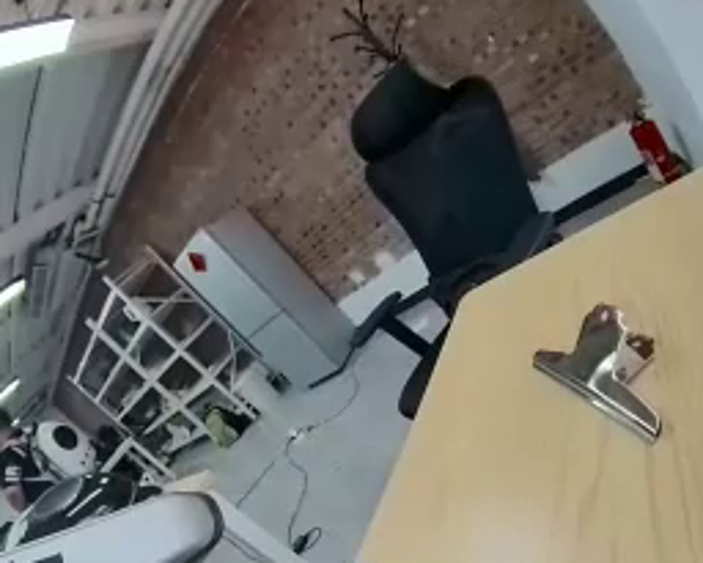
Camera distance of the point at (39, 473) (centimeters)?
201.2
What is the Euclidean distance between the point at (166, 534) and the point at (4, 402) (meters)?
6.307
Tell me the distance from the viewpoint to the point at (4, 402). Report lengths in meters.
4.342
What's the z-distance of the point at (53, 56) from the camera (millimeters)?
1827
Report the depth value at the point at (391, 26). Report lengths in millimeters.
2447
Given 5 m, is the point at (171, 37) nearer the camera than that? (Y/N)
Y.
